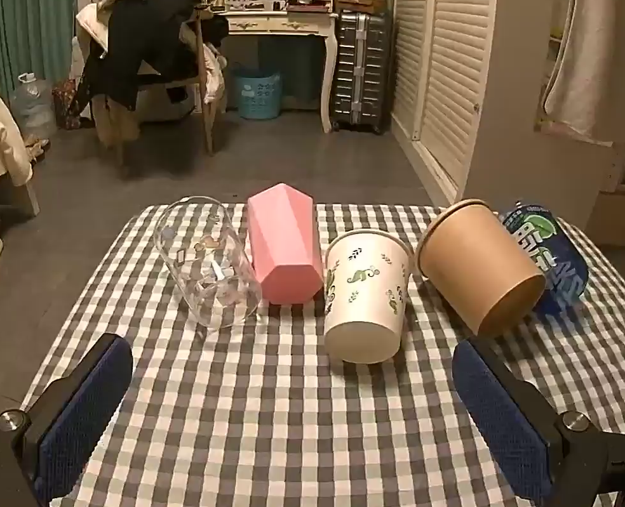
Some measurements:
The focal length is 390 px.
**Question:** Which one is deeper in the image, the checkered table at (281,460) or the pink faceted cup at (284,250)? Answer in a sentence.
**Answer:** Of the pink faceted cup at (284,250) and the checkered table at (281,460), the one sitting further away is the pink faceted cup.

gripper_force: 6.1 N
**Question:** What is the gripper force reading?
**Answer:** 6.1 N

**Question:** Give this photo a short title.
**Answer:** Containers on a checkered tablecloth

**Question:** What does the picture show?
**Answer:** A gripper faces a checkered table holding a clear cup, a pink container, two paper cups and a blue-green package, with a room behind.

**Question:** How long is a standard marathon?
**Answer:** About 42.2 kilometres

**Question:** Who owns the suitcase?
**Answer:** I can't tell who owns it from a photo.

